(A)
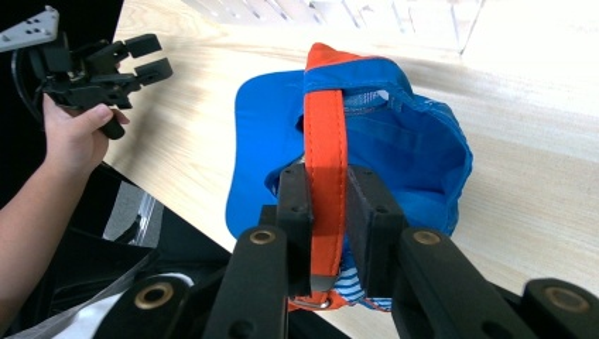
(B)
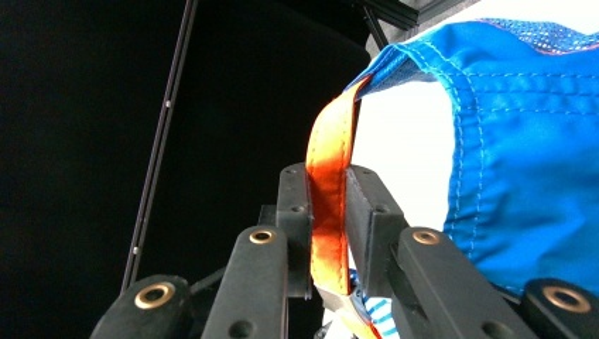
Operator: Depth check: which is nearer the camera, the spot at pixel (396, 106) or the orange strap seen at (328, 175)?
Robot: The orange strap seen at (328, 175).
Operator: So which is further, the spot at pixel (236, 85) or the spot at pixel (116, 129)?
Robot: The spot at pixel (236, 85).
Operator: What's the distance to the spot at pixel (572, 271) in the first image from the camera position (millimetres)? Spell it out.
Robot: One hundred ninety millimetres.
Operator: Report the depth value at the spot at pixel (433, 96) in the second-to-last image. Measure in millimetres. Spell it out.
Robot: Two hundred forty-three millimetres.
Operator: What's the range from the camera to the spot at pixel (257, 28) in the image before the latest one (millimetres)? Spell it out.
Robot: Three hundred fifty-six millimetres.
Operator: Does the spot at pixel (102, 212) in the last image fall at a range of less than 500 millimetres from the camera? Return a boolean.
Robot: False
